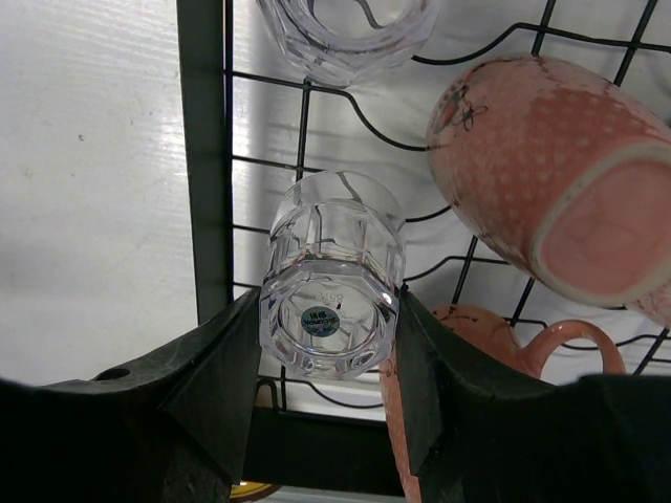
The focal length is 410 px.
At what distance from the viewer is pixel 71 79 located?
19.3 centimetres

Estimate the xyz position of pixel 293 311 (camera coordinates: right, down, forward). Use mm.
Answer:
(-17, 21, 136)

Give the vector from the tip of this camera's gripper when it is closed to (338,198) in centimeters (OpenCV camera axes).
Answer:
(0.3, -3.7, 0.5)

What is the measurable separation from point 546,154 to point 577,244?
0.079 ft

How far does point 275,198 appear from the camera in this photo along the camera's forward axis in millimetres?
204

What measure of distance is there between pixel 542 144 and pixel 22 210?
0.859 ft

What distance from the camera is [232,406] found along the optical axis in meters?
0.099

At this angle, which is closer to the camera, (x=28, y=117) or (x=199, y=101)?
(x=199, y=101)

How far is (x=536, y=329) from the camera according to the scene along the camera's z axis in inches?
9.30

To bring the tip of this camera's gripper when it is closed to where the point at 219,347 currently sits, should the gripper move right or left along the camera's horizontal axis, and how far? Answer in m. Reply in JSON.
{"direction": "left", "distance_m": 0.022}

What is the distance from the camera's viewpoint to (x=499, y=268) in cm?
21.6

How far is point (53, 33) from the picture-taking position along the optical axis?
0.602 ft

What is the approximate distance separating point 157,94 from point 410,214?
13.5cm

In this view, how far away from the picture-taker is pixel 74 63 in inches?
7.47

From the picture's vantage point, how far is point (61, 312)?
0.266 meters

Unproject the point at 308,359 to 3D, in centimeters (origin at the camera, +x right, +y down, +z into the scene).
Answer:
(-1.2, 3.8, 14.2)

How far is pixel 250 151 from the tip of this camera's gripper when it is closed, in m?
0.085

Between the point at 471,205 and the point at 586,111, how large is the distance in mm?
42

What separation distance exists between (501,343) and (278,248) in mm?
130

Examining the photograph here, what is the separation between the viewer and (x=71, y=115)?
20.2cm

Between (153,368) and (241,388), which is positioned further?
(241,388)

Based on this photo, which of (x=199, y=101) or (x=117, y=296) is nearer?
(x=199, y=101)

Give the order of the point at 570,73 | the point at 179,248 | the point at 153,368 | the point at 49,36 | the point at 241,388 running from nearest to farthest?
the point at 153,368
the point at 241,388
the point at 570,73
the point at 49,36
the point at 179,248

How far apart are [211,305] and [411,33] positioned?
0.486ft

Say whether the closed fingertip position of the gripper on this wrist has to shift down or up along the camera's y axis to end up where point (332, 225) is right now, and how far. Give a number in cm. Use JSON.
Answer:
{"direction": "up", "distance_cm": 2.7}

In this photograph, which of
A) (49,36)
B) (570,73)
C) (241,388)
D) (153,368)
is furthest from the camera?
(49,36)

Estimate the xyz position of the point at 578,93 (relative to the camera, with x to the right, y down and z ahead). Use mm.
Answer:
(65, -43, 112)
